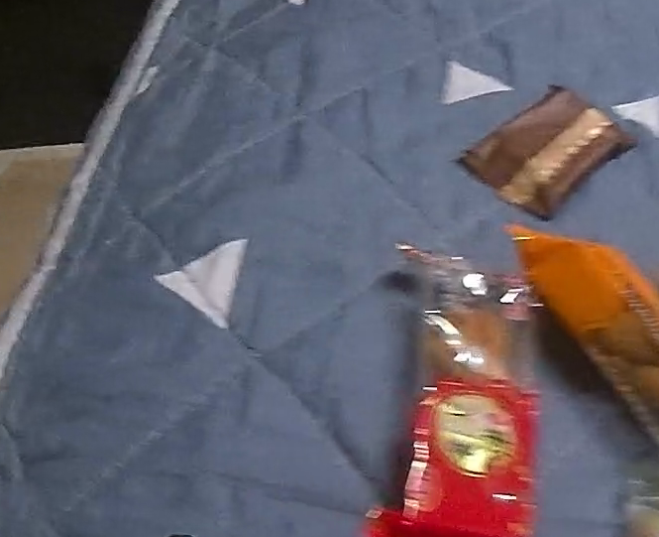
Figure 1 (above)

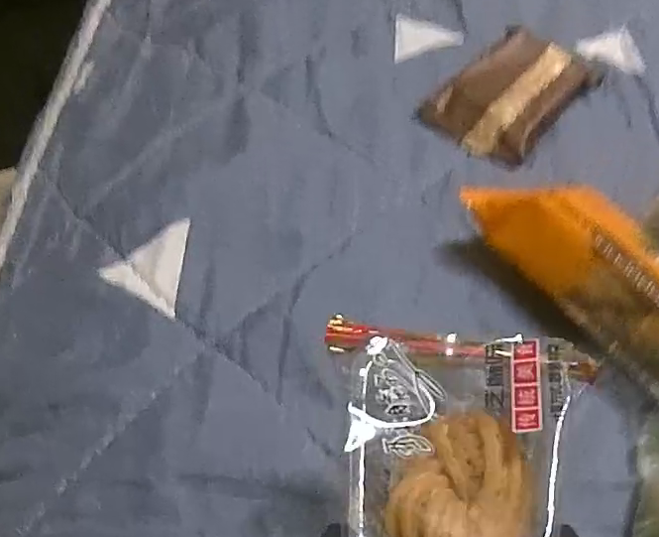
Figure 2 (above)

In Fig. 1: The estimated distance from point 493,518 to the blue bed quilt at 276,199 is 17.7 cm.
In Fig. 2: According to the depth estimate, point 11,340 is 27.5 cm from the camera.
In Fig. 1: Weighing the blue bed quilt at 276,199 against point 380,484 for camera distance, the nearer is point 380,484.
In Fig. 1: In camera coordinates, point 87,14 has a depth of 70.2 cm.
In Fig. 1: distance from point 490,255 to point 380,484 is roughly 11.8 cm
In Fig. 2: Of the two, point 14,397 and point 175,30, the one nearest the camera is point 14,397.
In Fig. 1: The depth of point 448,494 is 21.8 cm.
